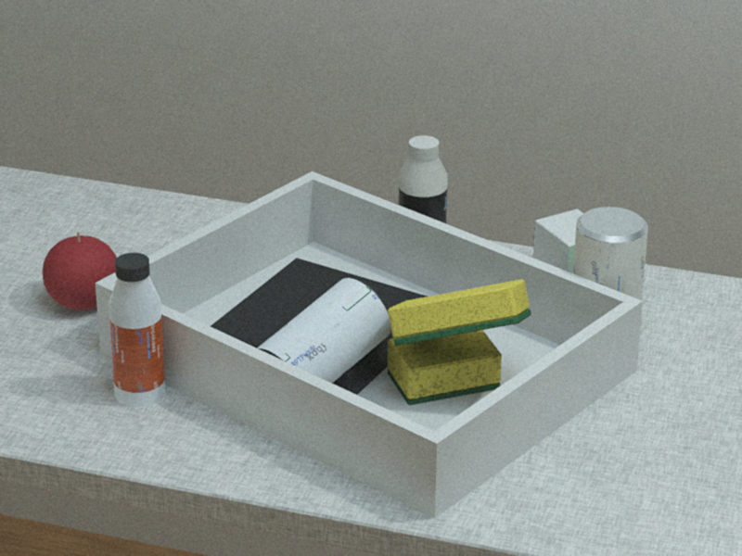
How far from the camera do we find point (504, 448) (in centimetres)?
172.4

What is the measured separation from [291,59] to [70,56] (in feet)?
0.970

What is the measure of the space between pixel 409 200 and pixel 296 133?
48.8 cm

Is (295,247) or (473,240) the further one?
(295,247)

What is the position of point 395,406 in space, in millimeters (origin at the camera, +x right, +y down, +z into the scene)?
(22, 115, 1812)

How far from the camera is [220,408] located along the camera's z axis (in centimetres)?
180.6

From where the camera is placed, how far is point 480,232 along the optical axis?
2472 millimetres

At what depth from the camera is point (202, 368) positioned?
5.908ft

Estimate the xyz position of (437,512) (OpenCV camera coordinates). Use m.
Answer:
(0.055, 0.194, 1.672)

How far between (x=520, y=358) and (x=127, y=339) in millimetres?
369

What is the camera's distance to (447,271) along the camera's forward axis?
6.454ft

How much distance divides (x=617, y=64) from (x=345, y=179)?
38.2 cm

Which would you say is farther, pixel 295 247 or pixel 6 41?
pixel 6 41

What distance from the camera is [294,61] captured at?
2.436 meters

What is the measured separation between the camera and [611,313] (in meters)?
1.815

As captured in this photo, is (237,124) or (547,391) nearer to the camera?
(547,391)

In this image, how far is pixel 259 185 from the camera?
2536mm
